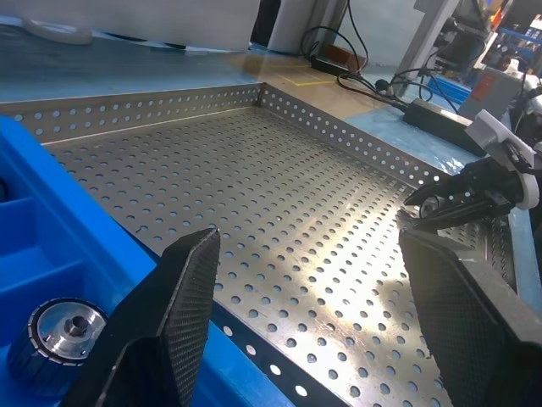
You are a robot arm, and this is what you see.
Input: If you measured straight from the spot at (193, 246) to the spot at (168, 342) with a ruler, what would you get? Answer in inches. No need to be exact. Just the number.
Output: 1
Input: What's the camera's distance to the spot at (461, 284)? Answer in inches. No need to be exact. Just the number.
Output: 3
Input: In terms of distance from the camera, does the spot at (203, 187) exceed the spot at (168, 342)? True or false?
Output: true
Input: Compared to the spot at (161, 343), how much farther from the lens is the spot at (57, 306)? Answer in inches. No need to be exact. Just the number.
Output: 3
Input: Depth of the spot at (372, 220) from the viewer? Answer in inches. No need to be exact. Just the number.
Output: 14
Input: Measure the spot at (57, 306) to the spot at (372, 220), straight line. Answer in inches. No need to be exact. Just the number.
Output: 11
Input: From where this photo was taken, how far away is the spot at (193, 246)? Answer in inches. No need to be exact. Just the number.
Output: 3
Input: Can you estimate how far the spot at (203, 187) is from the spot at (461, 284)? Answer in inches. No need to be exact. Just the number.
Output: 10
